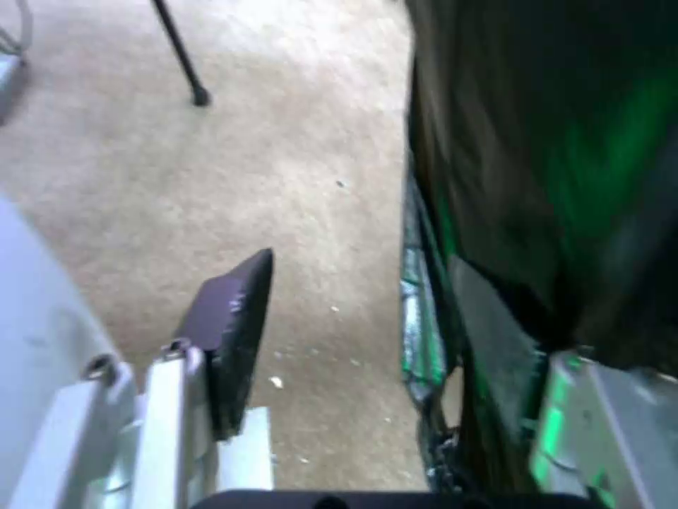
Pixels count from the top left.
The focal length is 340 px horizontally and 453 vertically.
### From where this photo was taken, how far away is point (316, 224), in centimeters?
Its depth is about 54.4 centimeters.

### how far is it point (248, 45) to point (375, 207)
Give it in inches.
The distance is about 20.2 inches.

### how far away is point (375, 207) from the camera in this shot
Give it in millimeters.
Point (375, 207) sits about 576 millimeters away.

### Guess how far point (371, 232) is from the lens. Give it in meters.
Approximately 0.545 meters.

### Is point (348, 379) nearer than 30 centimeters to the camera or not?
no

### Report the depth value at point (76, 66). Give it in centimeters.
Approximately 70.8 centimeters.

